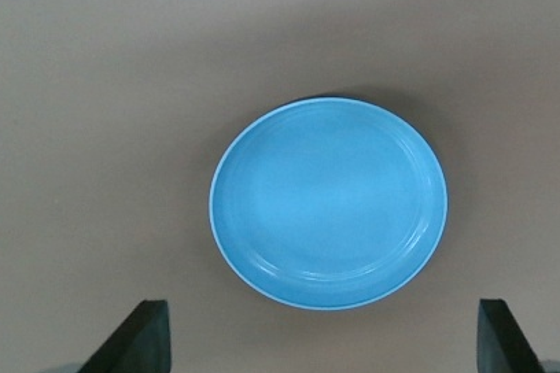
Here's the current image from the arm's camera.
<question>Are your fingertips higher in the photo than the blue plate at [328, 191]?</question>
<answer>No</answer>
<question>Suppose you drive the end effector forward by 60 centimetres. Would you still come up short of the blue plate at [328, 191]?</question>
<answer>No</answer>
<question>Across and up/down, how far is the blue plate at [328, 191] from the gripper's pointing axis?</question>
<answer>1.6 centimetres to the left / 3.2 centimetres down</answer>
